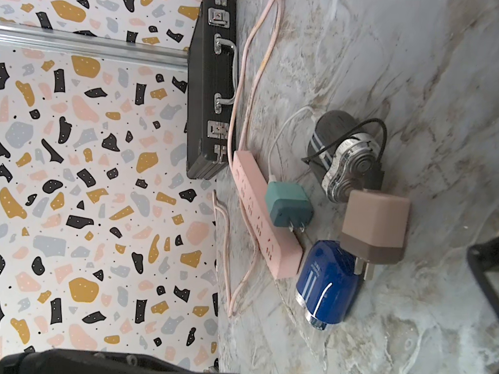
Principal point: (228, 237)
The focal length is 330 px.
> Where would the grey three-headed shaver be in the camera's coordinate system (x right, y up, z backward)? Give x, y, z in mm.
(90, 55, -251)
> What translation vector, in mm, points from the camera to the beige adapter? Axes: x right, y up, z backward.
(103, 4, -224)
